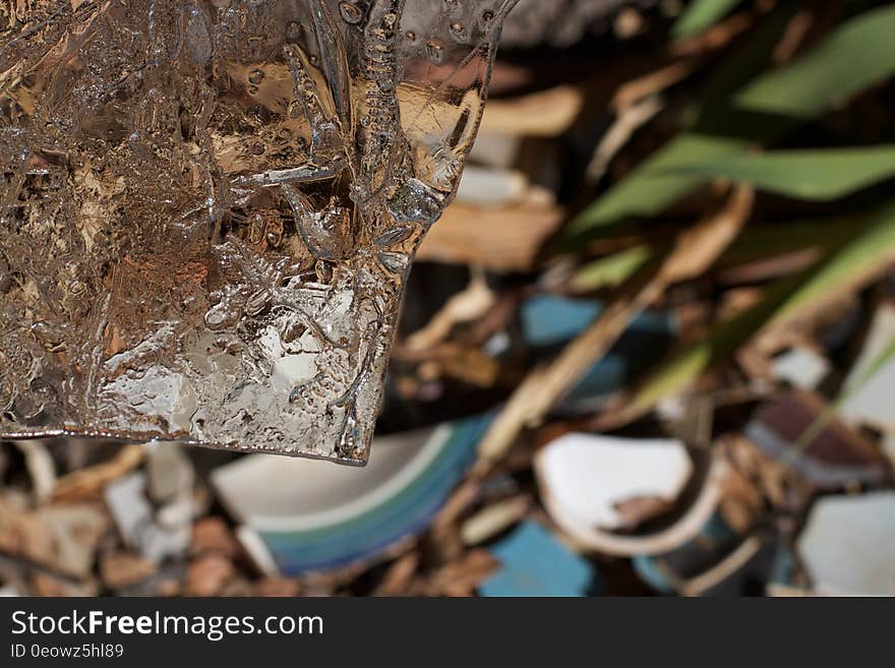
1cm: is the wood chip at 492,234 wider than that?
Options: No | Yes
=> Yes
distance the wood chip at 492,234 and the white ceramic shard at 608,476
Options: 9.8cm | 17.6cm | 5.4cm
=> 9.8cm
